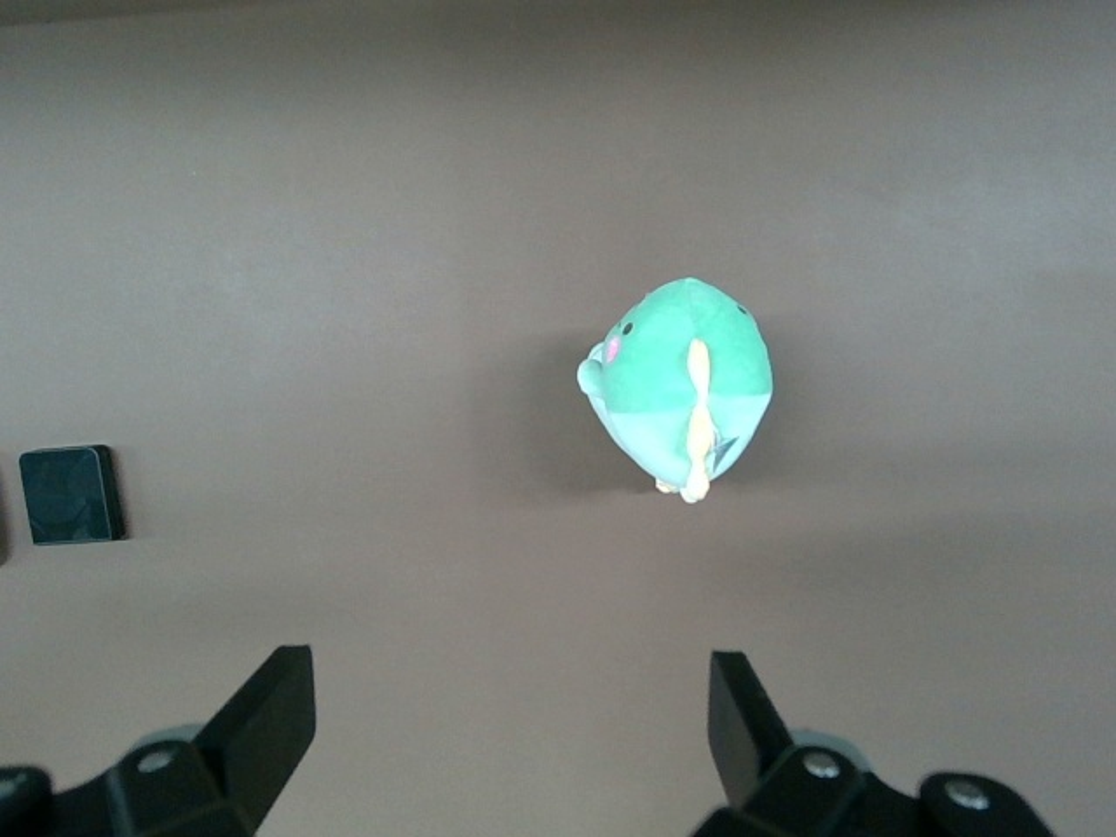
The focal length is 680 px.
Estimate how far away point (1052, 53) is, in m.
0.521
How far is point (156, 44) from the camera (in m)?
0.547
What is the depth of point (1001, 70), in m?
0.523
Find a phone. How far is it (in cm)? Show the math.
Pixel: (74, 492)
Endpoints: (64, 449), (79, 542)
Size in the image = sqrt((79 - 64)^2 + (542 - 449)^2) = 94 px
True size ≈ 8.2 cm
Depth = focal length * true size / size in the image = 680 * 8.2 / 94 = 59.3 cm
